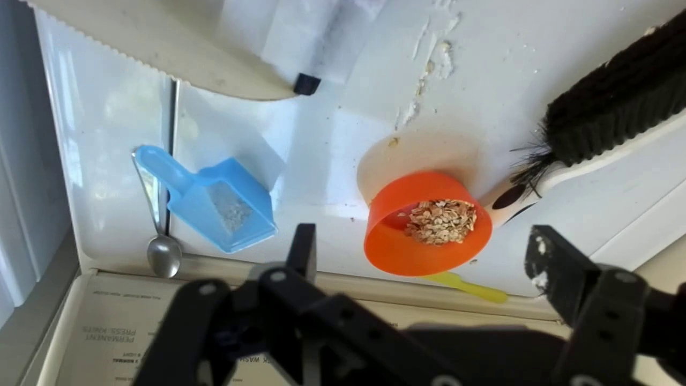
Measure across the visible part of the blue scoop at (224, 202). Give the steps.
True size ≈ 12.2 cm
Edge pixels: (150, 146), (270, 236)
Size in the image = sqrt((270 - 150)^2 + (236 - 146)^2) = 150 px
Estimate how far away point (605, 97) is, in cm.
29.5
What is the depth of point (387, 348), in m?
0.079
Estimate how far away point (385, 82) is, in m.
0.303
